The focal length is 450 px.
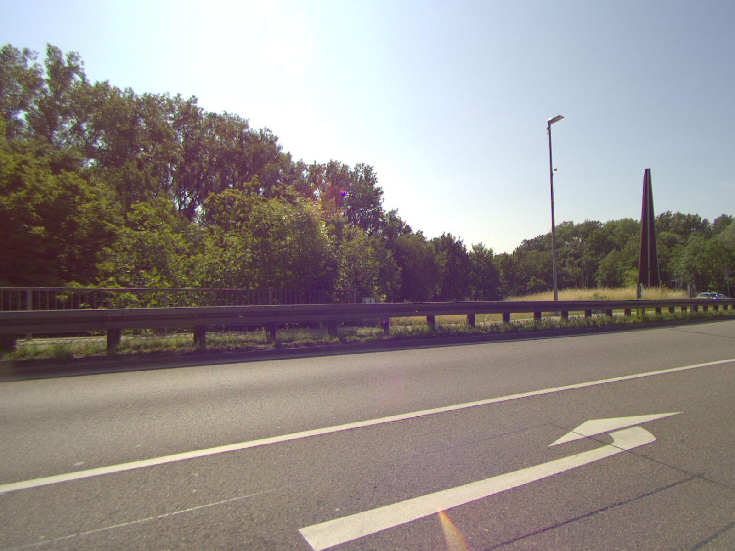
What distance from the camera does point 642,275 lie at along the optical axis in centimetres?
4255

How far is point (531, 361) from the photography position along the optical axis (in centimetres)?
828

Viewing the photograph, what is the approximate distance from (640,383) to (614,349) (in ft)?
11.0

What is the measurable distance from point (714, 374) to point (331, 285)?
8.61 m

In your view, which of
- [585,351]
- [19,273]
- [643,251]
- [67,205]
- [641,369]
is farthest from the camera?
[643,251]

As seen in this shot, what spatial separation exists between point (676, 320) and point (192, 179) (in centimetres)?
6375

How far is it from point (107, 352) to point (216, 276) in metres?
4.98

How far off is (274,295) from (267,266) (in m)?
0.90

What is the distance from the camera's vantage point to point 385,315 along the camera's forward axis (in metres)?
9.85

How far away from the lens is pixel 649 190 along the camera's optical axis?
4202 centimetres

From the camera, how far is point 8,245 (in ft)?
45.3

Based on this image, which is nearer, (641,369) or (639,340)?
(641,369)

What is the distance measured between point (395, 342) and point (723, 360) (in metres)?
6.57

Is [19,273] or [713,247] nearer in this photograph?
[19,273]

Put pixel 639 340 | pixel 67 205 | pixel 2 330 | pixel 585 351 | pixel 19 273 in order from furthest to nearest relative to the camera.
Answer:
pixel 67 205, pixel 19 273, pixel 639 340, pixel 585 351, pixel 2 330

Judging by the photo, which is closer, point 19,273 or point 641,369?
point 641,369

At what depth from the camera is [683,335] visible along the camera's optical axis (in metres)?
13.0

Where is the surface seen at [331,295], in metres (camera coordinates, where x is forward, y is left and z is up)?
(12.95, 1.03, -0.57)

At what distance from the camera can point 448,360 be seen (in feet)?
26.7

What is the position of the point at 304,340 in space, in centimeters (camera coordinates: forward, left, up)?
(858, 119, -118)

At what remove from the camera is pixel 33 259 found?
13.7 metres

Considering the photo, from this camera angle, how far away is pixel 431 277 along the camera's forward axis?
78.9m

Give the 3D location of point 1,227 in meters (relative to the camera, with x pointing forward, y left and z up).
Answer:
(14.31, 11.50, 1.47)
